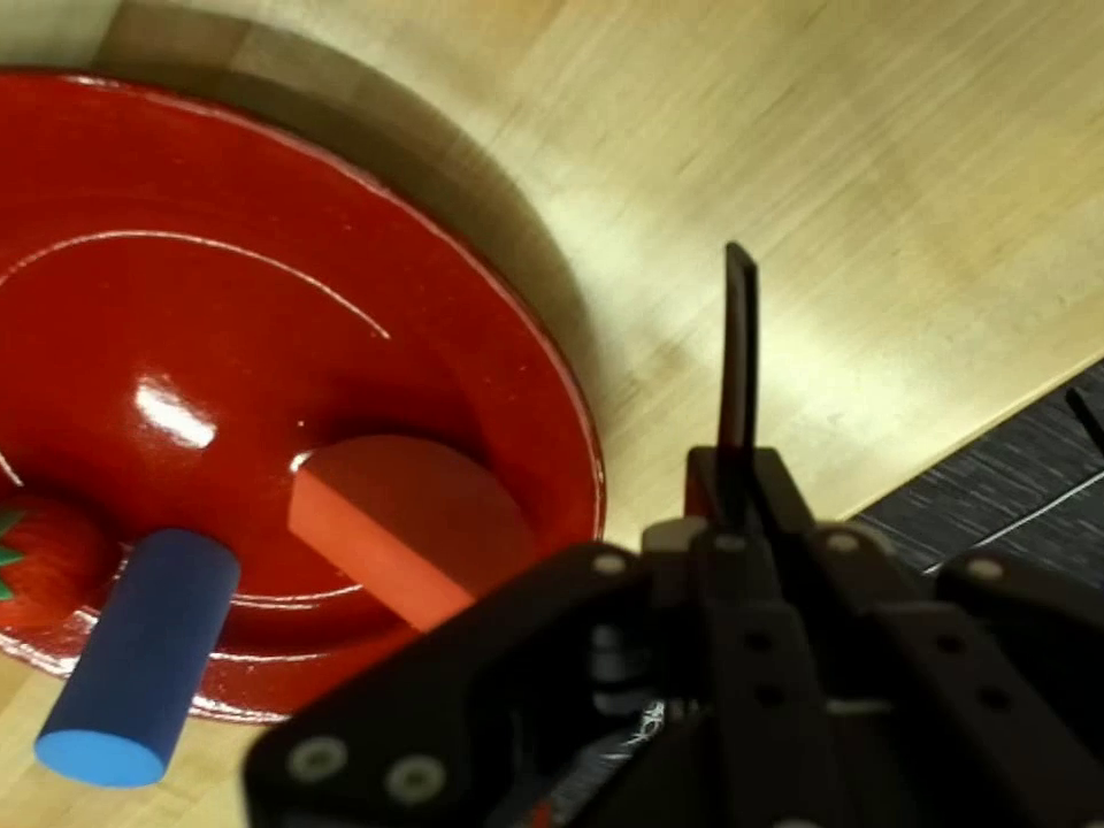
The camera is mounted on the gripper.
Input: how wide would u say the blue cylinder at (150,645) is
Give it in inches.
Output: 1.5 inches
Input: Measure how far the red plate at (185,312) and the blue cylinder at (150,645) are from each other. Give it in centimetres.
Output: 11.1 centimetres
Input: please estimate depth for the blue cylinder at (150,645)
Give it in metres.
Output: 0.275 metres
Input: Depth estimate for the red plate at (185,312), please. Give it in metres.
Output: 0.249 metres
